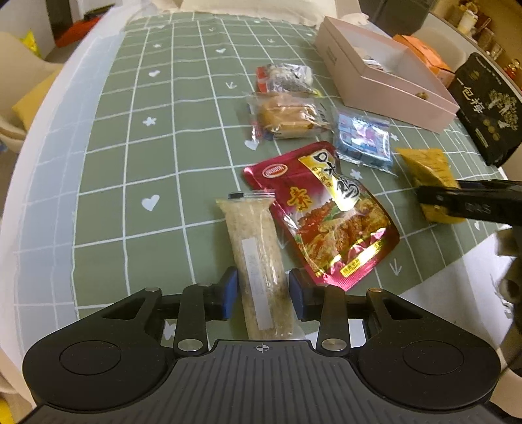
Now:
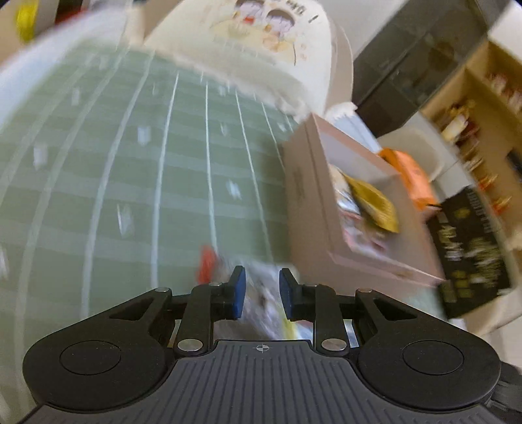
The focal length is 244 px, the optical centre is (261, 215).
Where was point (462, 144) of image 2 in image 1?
[479, 37]
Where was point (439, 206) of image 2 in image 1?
[452, 72]
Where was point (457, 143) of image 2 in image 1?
[474, 37]
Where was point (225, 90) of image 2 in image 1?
[259, 20]
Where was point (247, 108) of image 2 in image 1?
[279, 27]
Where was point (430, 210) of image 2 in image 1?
[444, 74]
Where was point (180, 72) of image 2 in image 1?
[221, 17]
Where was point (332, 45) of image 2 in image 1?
out of view
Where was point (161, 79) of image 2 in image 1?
[210, 23]
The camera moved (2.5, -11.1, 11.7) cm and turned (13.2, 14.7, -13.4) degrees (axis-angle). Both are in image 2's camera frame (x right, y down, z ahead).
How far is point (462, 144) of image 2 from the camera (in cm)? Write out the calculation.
Same point in image 1: (479, 37)
Lens distortion: too large to triangulate
Depth by eye ~ 104.8 cm
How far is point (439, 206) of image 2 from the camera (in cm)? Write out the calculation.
Same point in image 1: (452, 72)
Lens distortion: too large to triangulate
Depth by eye ~ 39.9 cm
